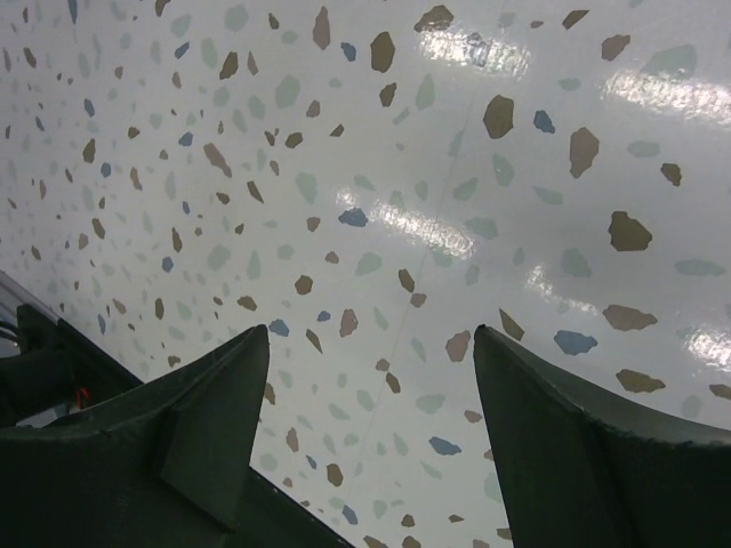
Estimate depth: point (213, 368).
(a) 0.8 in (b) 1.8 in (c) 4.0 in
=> c
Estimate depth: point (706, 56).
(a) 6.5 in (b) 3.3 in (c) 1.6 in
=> a
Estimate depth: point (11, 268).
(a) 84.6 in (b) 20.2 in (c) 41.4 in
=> b
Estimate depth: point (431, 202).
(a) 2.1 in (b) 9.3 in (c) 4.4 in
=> b
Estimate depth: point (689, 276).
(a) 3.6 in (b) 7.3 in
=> b
